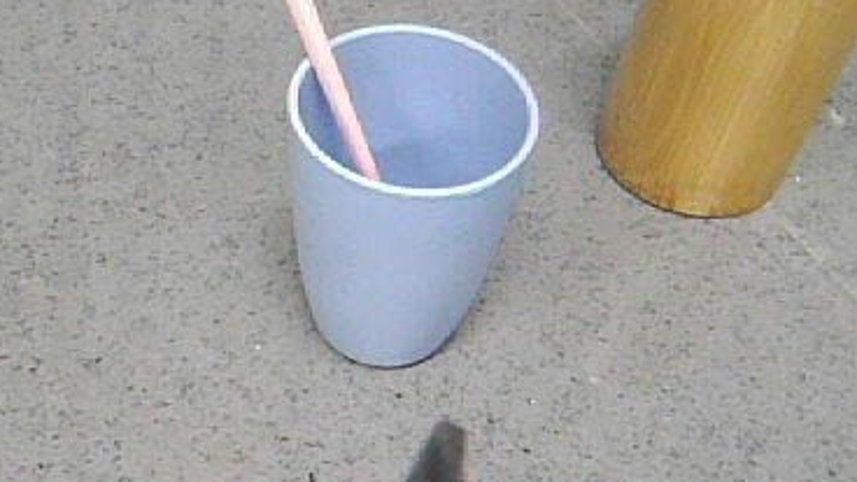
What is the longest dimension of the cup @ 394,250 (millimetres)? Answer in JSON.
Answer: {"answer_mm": 116}
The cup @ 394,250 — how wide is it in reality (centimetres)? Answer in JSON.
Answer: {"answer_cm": 7.1}
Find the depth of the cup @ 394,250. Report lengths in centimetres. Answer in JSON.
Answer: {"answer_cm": 35.3}
